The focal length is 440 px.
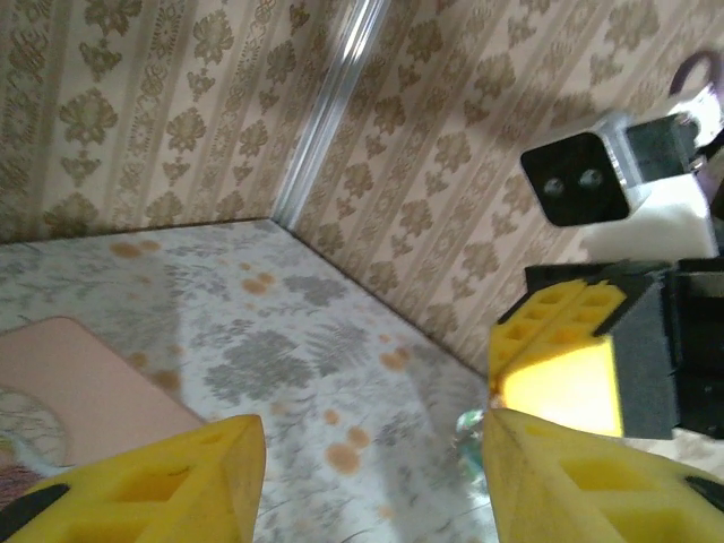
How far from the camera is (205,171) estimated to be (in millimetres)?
722

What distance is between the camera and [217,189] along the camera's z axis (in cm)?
77.1

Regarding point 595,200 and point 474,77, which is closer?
point 595,200

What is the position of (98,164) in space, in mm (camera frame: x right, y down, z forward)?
(-347, -140, 567)

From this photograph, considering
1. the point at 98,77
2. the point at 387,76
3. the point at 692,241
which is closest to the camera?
the point at 692,241

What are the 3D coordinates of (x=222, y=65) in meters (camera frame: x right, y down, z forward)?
(-0.207, -0.299, 0.631)

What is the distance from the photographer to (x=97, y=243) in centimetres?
59.2

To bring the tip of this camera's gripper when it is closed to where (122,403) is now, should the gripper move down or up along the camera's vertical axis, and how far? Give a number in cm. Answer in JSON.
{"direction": "down", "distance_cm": 5.9}

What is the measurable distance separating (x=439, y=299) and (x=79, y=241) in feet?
1.901

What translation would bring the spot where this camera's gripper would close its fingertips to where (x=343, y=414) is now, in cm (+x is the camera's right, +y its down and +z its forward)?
(-2.9, 13.7, 43.5)

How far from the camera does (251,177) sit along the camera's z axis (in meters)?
0.823

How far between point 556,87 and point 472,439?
535 millimetres

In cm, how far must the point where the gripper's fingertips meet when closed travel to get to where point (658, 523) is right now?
5.1

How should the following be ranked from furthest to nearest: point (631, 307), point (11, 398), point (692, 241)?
1. point (11, 398)
2. point (692, 241)
3. point (631, 307)

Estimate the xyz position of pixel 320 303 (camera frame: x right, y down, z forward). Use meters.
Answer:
(-0.074, 0.052, 0.725)

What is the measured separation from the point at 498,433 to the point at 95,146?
0.624 metres

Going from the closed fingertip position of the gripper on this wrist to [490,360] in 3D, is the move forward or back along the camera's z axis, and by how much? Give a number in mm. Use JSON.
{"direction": "forward", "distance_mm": 72}

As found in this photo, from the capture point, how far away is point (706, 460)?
25.42 inches

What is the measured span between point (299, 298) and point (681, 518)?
0.669 meters

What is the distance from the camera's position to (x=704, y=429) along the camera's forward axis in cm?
16.5

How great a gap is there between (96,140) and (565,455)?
634 mm

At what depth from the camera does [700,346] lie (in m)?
0.166

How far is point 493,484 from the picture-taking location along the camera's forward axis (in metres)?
0.087

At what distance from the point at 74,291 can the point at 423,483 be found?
45.4 centimetres

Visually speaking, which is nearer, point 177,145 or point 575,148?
point 575,148

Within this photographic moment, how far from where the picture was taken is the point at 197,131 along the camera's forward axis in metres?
0.665

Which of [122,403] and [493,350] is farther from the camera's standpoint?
[122,403]
